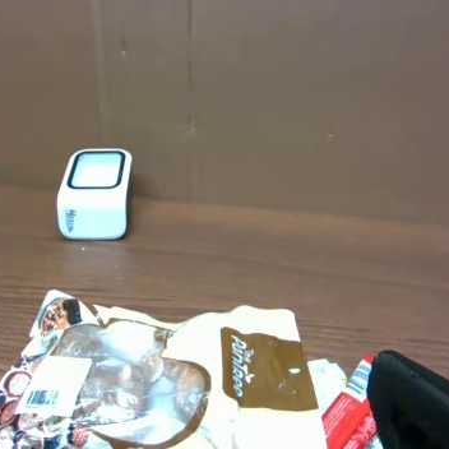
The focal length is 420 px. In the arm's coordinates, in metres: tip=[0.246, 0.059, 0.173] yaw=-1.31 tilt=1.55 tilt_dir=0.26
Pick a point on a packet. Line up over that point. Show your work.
Packet: at (123, 380)
Going straight down, the gripper lands: below the image
Gap right in the image ≈ -0.038 m
Gap up in the image ≈ 0.143 m
Image right, in the arm's axes = (cos(yaw), sin(yaw)) = (cos(-1.31), sin(-1.31)) = (0.258, -0.966)
Image up, in the arm's axes = (-sin(yaw), cos(yaw)) = (0.966, 0.258)
Move = gap right * image right + gap up * image up = -0.038 * (0.258, -0.966) + 0.143 * (0.966, 0.258) = (0.128, 0.074) m
New position = tip + move = (0.246, 0.059) + (0.128, 0.074) = (0.374, 0.133) m
Length of the move = sqrt(0.128^2 + 0.074^2) = 0.148 m
Lined up before moving (within 0.02 m)? 0.148 >= 0.02, so no
